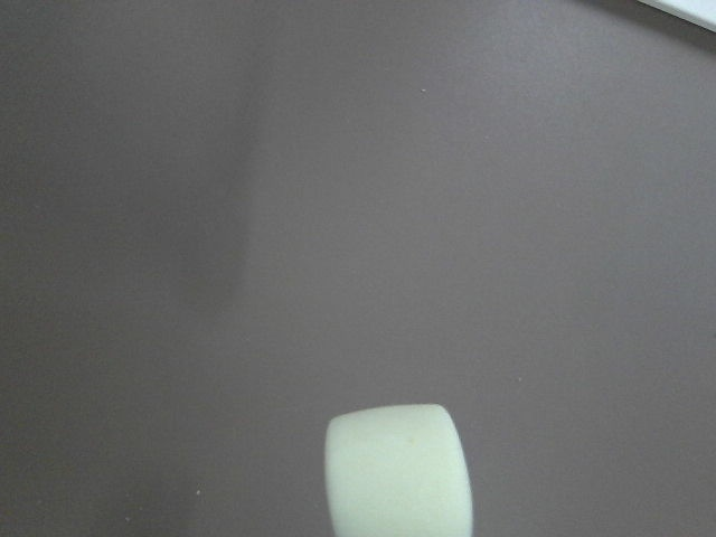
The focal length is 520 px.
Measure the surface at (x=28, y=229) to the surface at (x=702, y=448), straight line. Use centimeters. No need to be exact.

43

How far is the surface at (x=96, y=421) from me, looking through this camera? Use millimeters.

281

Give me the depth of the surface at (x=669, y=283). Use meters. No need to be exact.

0.34

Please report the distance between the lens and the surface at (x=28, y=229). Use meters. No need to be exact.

0.28

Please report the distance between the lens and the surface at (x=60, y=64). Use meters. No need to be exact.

0.28

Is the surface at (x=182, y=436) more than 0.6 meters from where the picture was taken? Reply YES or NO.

NO.

